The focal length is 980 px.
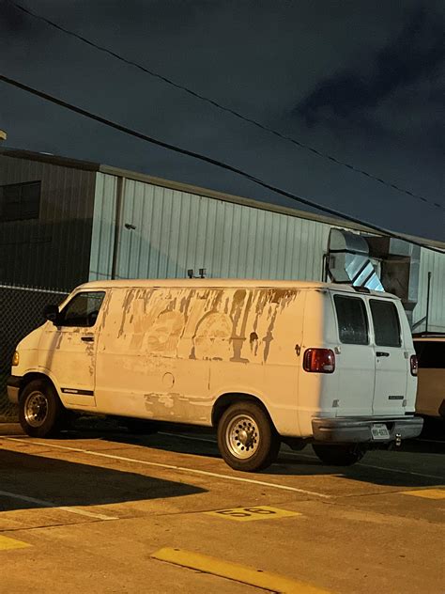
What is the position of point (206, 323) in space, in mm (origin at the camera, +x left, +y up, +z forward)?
(204, -333, 12164)

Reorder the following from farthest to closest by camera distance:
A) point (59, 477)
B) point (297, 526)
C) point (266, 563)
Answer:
point (59, 477), point (297, 526), point (266, 563)

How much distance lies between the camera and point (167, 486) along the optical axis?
10219mm

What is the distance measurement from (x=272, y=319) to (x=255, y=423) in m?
1.26

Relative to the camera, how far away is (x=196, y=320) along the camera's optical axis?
12.3 meters

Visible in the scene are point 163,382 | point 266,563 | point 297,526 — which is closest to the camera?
point 266,563

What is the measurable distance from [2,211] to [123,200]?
13.1 ft

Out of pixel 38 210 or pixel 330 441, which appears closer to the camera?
pixel 330 441

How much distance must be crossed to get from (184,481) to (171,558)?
3.69 m

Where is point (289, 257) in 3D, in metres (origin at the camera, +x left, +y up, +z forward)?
(-1.87, 1.08, 27.20)

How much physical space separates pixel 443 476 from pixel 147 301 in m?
4.54

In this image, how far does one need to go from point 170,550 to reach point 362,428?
15.4ft

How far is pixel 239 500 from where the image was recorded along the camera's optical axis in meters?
9.74

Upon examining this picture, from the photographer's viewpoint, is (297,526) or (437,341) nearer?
(297,526)

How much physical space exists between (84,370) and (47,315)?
3.67ft

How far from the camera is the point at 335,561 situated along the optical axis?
7.20 metres

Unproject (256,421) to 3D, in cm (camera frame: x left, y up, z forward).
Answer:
(-41, -148, 1164)

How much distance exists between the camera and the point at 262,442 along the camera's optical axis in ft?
37.9

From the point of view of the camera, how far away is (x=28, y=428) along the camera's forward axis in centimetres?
1396

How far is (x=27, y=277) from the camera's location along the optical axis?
77.1 feet

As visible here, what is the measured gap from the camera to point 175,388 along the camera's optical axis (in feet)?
40.4

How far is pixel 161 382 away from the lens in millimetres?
12406

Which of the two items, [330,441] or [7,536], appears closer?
[7,536]
